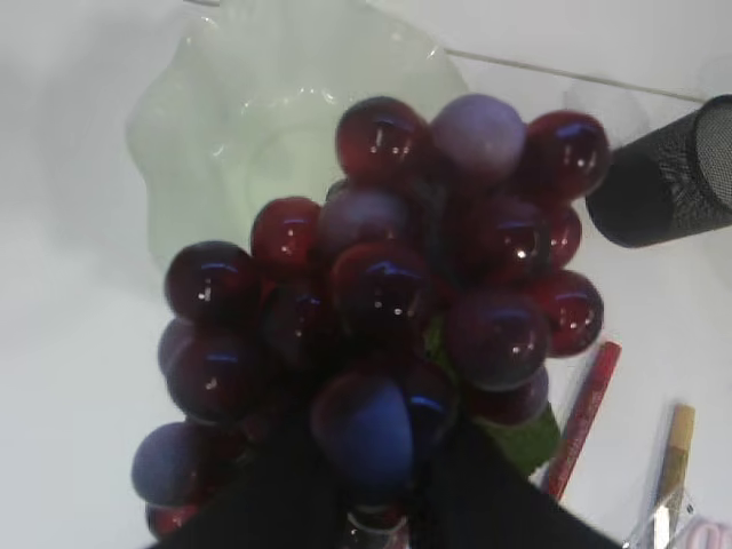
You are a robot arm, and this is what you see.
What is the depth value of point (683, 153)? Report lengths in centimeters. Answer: 35.3 cm
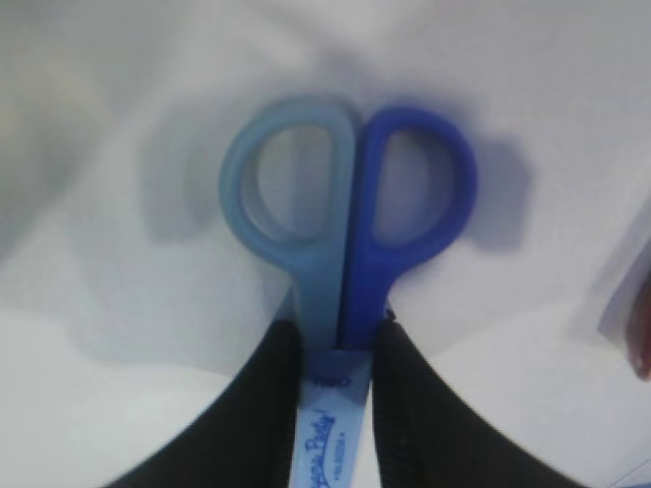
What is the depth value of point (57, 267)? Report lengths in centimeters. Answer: 10.6 cm
